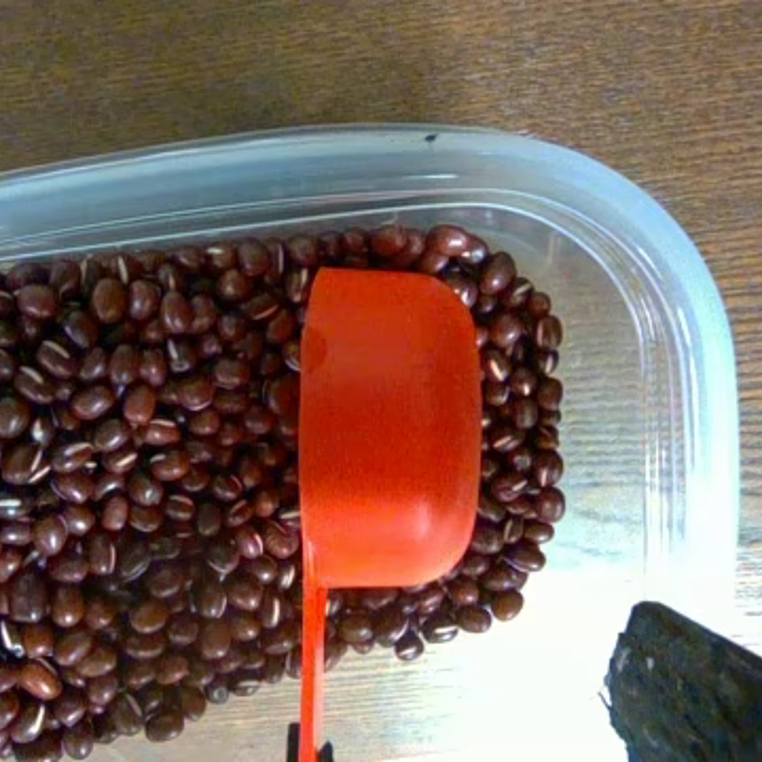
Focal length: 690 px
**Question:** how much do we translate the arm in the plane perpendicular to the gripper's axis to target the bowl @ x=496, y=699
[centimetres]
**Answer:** 5.8 to the right, then 9.4 down

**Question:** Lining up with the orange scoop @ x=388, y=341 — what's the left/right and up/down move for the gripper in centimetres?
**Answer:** 1.5 to the right, then 3.2 up

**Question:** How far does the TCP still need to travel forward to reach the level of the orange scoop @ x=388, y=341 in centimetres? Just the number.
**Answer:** 2.9

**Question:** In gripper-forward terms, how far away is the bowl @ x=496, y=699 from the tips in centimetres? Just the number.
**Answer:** 6.9

